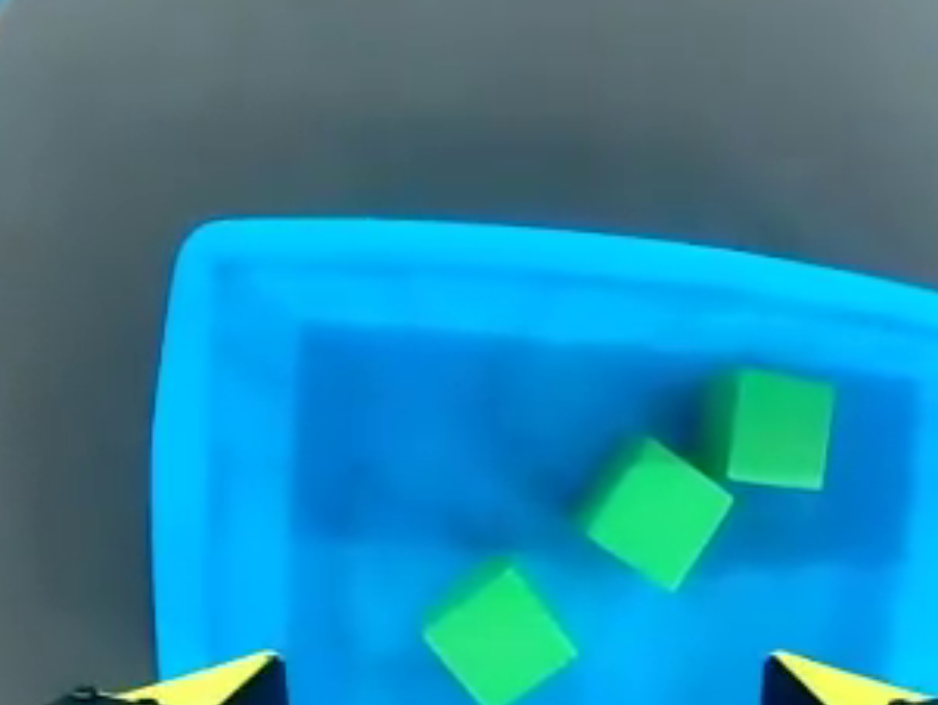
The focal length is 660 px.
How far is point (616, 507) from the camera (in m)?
0.16
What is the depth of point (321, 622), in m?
0.19
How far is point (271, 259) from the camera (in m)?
0.13
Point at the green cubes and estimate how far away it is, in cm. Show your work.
Position in the image: (653, 507)
Opposite edges: (621, 563), (692, 464)
Size in pixels = sqrt((692 - 621)^2 + (563 - 464)^2) = 122 px
Real size ≈ 3.1 cm
Distance from the camera = focal length * real size / size in pixels = 660 * 3.1 / 122 = 16.8 cm
